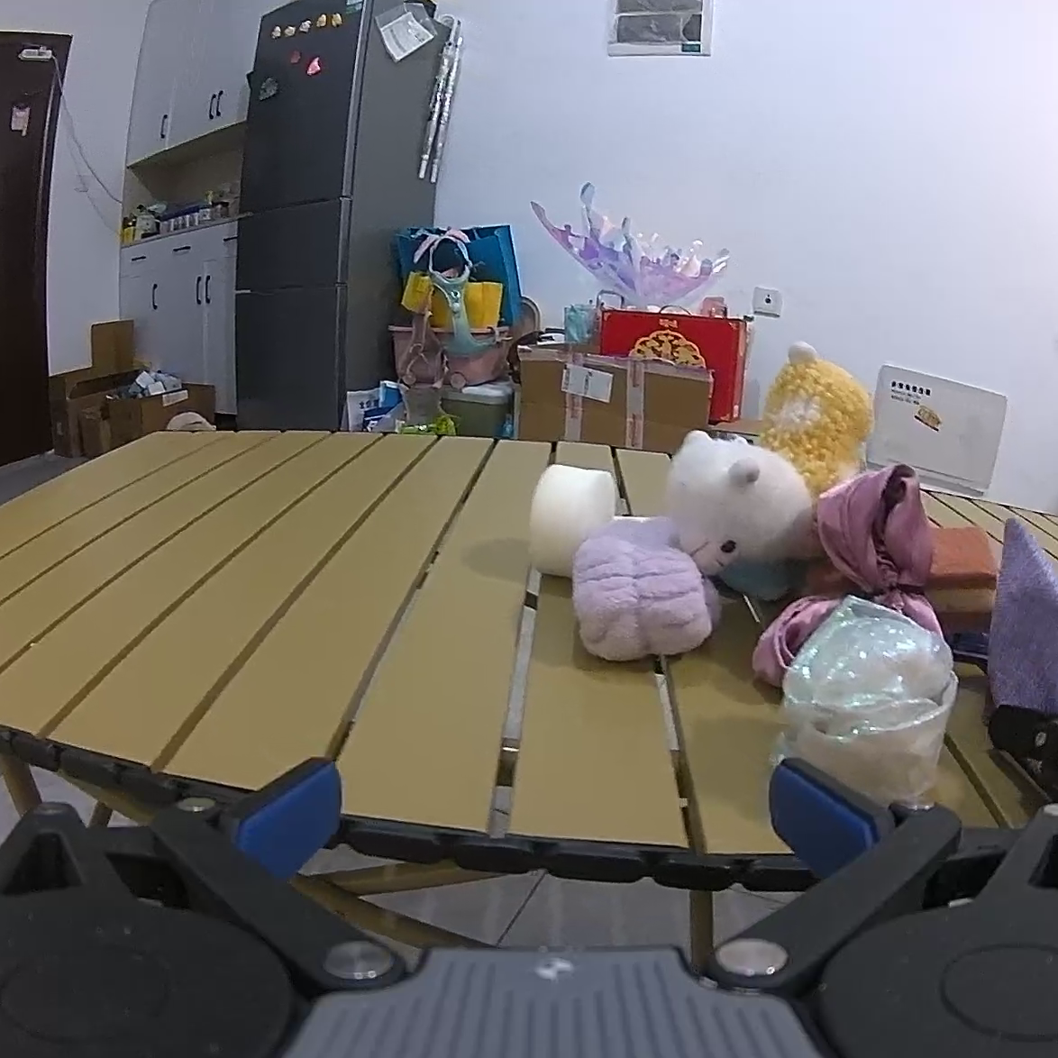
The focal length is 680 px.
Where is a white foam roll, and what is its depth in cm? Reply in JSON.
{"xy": [574, 500], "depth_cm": 34.2}
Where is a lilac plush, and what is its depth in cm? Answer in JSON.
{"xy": [640, 594], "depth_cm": 27.5}
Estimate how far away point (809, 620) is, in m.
0.265
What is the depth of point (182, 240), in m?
2.420
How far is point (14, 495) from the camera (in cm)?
205.3
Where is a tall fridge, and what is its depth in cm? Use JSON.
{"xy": [334, 114], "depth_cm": 168.1}
